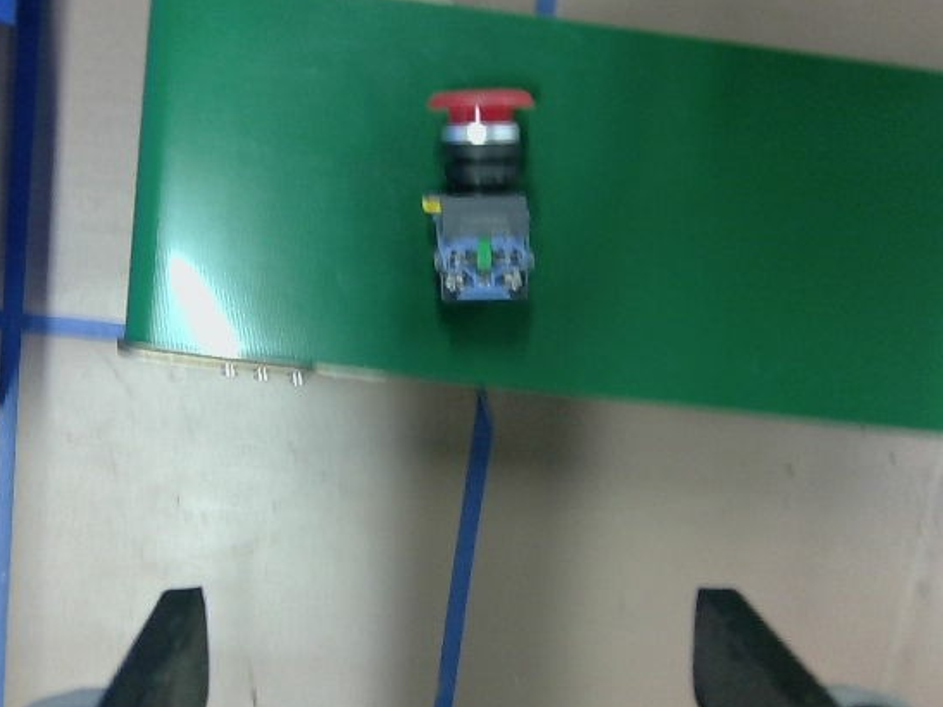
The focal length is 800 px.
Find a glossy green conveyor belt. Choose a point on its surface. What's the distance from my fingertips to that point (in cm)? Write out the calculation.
Where the fingertips would meet: at (457, 603), depth: about 16.0 cm
Glossy green conveyor belt: at (738, 200), depth: about 32.7 cm
Ahead = object depth - fingertip depth = 32.7 - 16.0 = 16.7 cm
Right of the fingertips: about 12.8 cm
Down from the fingertips: about -10.5 cm
Total distance = sqrt(ahead^2 + right^2 + down^2) = sqrt(16.7^2 + 12.8^2 + (-10.5)^2) = 23.5 cm
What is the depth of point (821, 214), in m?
0.33
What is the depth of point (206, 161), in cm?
32.1
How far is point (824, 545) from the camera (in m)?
0.42
